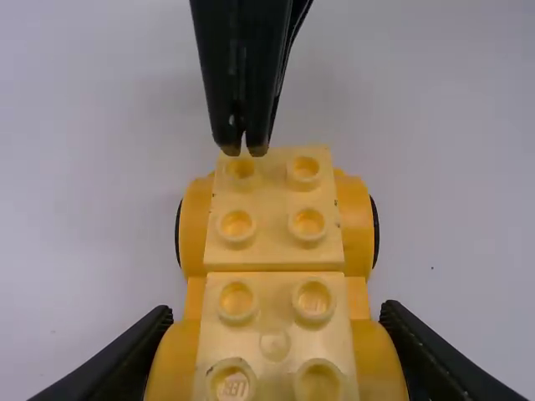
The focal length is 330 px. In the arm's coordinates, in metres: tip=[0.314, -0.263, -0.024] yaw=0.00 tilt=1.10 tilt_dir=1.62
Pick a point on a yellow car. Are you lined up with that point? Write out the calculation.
Yellow car: pixel (275, 210)
Where the gripper would land if it went straight down: (276, 322)
Error right in the image ≈ 0.003 m
Error up in the image ≈ 0.018 m
Image right, in the arm's axes = (cos(yaw), sin(yaw)) = (cos(0.00), sin(0.00)) = (1.000, 0.000)
Image up, in the arm's axes = (-sin(yaw), cos(yaw)) = (0.000, 1.000)
Move = error right × image right + error up × image up = 0.003 × (1.000, 0.000) + 0.018 × (0.000, 1.000) = (0.003, 0.018) m
New position = tip + move = (0.314, -0.263) + (0.003, 0.018) = (0.317, -0.245) m
Length of the move = √(0.003² + 0.018²) = 0.018 m
Lined up (within 0.02 m)? 0.018 < 0.02, so yes
